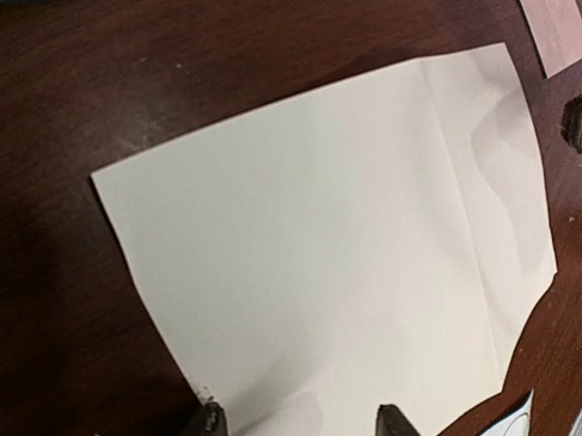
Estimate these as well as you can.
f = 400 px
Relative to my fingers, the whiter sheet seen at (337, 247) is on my right.
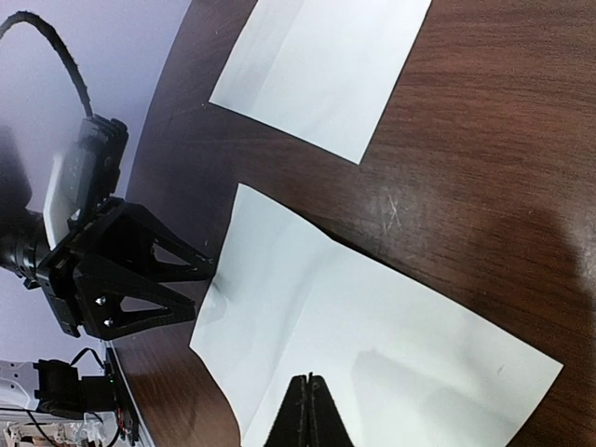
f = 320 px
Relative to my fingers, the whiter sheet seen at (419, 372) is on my right.
